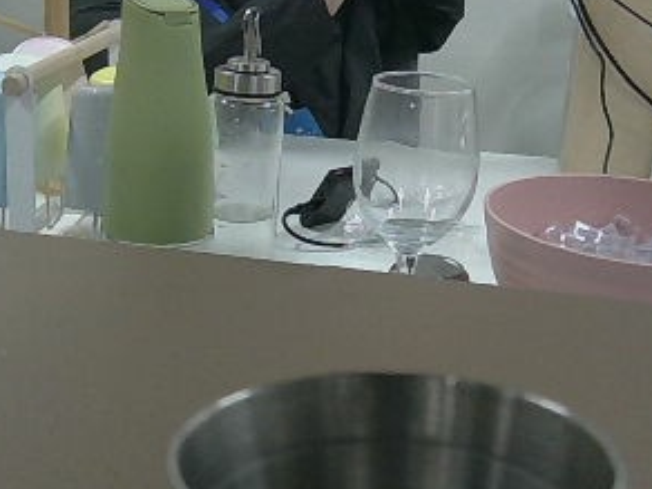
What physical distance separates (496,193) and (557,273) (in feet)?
0.39

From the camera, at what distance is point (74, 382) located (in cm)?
44.0

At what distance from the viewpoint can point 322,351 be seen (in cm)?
48.1

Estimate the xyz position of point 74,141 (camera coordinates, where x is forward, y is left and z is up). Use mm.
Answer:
(711, 173, 71)

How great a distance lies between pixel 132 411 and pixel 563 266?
12.73 inches

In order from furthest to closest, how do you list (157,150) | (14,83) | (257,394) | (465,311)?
(14,83)
(157,150)
(465,311)
(257,394)

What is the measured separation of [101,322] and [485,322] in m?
0.19

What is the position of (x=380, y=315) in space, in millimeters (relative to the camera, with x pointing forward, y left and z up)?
(522, -27, -36)

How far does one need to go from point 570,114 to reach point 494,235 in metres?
0.49

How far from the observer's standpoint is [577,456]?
0.19 metres

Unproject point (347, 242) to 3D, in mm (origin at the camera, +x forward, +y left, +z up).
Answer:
(910, -18, 2)

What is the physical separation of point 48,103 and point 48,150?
0.111 feet

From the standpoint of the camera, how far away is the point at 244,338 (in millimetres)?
489

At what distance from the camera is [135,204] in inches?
25.17

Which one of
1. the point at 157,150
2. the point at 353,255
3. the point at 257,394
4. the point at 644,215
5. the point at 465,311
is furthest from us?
the point at 353,255

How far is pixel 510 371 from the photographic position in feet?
1.55

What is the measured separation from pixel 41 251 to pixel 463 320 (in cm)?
23.7

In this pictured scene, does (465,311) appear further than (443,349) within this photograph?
Yes

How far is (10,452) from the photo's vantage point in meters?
0.39

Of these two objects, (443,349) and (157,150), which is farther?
(157,150)

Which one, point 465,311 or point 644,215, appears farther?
point 644,215

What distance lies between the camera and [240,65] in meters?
0.78

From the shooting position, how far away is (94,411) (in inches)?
16.43
